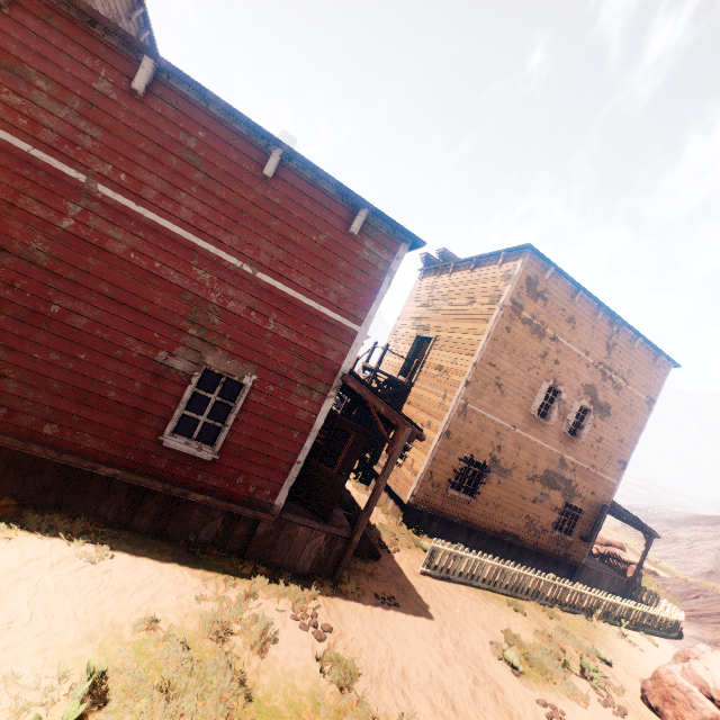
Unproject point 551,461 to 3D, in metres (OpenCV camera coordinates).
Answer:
(7.95, 4.22, 14.91)

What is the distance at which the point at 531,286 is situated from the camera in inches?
531

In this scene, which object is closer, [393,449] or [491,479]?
[393,449]

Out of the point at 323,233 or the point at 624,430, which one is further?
the point at 624,430

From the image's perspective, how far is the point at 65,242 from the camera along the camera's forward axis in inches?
214

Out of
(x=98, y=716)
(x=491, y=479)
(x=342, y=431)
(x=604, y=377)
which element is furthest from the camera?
(x=604, y=377)

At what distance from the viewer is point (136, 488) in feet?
20.6

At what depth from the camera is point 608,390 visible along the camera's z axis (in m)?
15.5

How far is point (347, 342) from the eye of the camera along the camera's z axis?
712 centimetres

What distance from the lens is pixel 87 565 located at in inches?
205

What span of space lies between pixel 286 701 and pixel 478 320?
12.3 meters

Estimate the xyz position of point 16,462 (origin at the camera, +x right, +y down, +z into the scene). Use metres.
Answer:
(-5.40, 1.62, 5.66)

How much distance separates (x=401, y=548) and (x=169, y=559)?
7.19 metres

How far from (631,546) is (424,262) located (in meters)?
49.1

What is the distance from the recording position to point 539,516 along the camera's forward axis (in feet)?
49.5

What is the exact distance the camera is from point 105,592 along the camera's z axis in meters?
4.93

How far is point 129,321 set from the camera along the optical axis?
584 centimetres

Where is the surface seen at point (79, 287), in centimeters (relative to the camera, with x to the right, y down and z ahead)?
(-434, -112, 557)

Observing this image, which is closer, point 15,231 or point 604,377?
point 15,231

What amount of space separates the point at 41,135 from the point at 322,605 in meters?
8.86

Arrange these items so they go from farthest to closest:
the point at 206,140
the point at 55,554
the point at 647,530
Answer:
the point at 647,530 → the point at 206,140 → the point at 55,554

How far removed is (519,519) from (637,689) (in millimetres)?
5699

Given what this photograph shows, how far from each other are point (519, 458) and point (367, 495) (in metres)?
6.24
